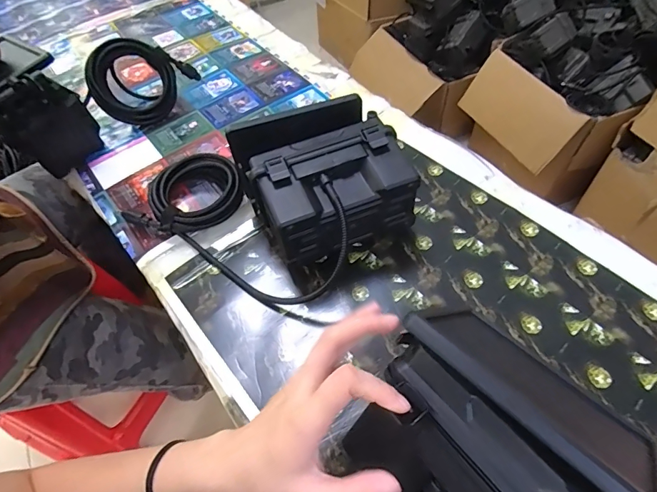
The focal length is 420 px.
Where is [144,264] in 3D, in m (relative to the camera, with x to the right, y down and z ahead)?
(-0.229, 0.023, 0.520)

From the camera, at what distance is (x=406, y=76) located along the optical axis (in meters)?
1.51

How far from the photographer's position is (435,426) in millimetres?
273

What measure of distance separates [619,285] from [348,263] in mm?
293

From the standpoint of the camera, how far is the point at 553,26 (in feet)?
4.03

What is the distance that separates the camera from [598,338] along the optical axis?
414 millimetres

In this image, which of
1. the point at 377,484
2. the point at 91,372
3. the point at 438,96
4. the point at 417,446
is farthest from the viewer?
the point at 438,96

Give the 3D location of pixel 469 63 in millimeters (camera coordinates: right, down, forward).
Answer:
(490, -636, 1448)

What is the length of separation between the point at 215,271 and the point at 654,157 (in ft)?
3.69

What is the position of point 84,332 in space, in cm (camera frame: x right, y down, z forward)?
(-38.0, 13.5, 65.0)

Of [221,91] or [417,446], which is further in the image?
[221,91]

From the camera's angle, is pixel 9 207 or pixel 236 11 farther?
pixel 236 11

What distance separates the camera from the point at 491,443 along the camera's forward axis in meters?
0.26

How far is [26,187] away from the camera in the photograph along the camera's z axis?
80.7 centimetres

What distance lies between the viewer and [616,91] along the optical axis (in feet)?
3.64

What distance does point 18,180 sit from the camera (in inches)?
32.17

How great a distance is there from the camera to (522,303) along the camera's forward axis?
0.44 metres

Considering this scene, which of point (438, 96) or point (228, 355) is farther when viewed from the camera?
point (438, 96)

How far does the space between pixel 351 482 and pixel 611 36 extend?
1.44 m

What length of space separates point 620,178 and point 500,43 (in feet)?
1.79

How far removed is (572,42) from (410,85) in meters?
0.50

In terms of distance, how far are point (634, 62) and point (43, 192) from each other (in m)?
1.44

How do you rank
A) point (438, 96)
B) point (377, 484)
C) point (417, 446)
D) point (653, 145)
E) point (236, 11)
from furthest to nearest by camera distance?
point (438, 96) → point (653, 145) → point (236, 11) → point (417, 446) → point (377, 484)
